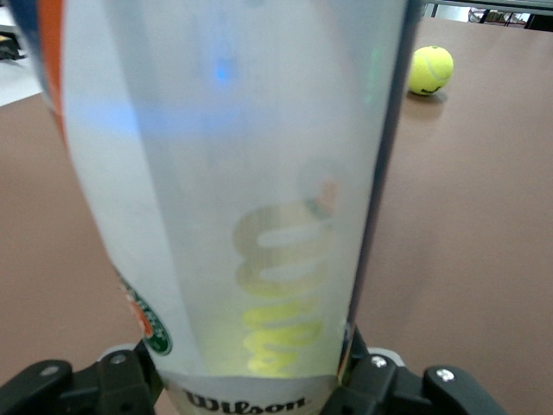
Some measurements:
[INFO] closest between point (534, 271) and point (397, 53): point (397, 53)
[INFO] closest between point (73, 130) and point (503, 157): point (73, 130)
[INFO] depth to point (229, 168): 6.3 cm
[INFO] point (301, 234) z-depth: 7.3 cm
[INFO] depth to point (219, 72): 5.4 cm
